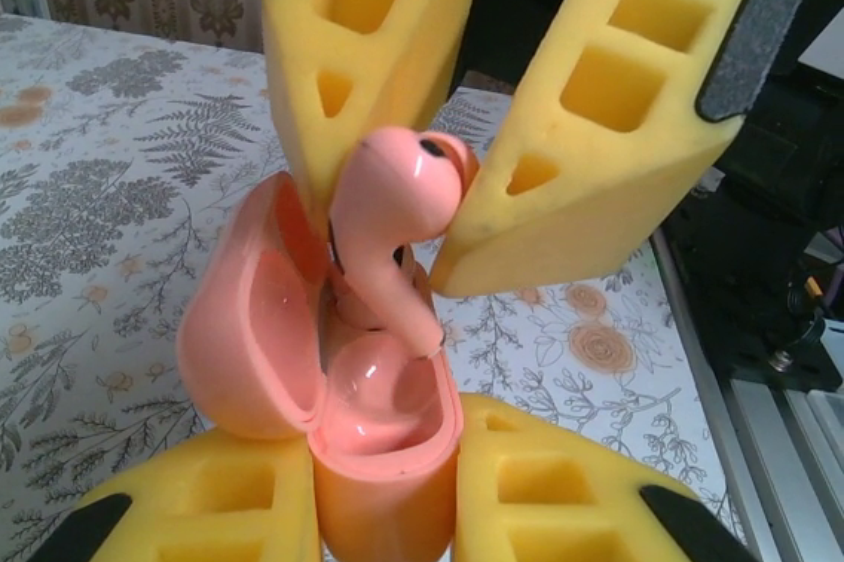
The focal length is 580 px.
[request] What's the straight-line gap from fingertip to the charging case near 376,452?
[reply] approximately 1.6 centimeters
